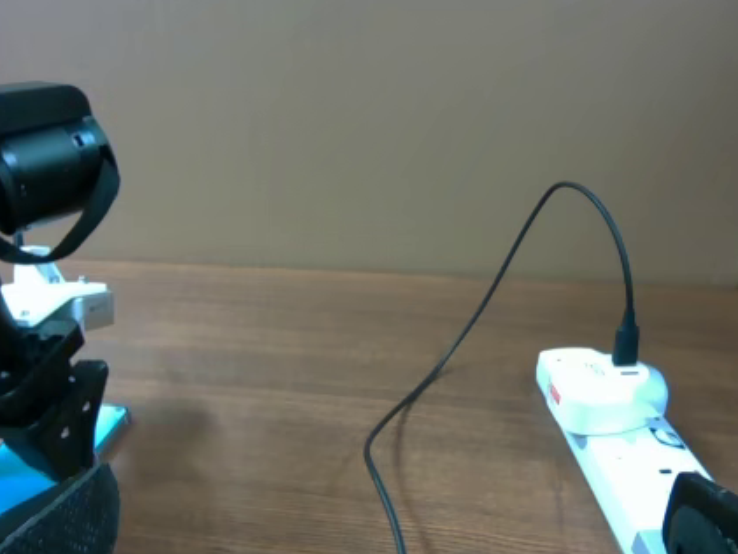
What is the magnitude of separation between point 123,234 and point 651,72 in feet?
1.957

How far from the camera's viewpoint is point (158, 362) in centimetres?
48.6

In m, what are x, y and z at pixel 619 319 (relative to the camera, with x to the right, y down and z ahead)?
(0.241, 0.041, 0.535)

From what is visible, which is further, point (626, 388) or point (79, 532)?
point (626, 388)

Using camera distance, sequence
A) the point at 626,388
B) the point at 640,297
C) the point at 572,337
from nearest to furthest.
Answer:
the point at 626,388 → the point at 572,337 → the point at 640,297

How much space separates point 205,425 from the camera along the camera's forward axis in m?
0.407

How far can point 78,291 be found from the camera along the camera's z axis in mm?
365

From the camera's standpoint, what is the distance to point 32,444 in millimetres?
282

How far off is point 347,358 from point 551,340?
0.596 ft

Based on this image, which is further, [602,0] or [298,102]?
[298,102]

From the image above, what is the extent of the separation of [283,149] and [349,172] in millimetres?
75

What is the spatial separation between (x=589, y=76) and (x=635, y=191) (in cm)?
12.9

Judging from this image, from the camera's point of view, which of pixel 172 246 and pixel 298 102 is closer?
pixel 298 102

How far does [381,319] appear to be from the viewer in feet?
1.791

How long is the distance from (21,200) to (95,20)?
0.404 m

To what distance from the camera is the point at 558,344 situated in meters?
0.494

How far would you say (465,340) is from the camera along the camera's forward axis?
1.653 ft

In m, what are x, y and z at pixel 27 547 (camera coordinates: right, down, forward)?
(-0.044, 0.035, 0.073)

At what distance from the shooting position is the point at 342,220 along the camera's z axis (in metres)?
0.638

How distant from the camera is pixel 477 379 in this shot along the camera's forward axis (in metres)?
0.449

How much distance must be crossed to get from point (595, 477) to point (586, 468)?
14mm

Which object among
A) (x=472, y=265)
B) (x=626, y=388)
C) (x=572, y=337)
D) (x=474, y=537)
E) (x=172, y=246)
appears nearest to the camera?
(x=474, y=537)

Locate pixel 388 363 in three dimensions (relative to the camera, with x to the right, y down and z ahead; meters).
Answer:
(0.016, 0.072, 0.474)
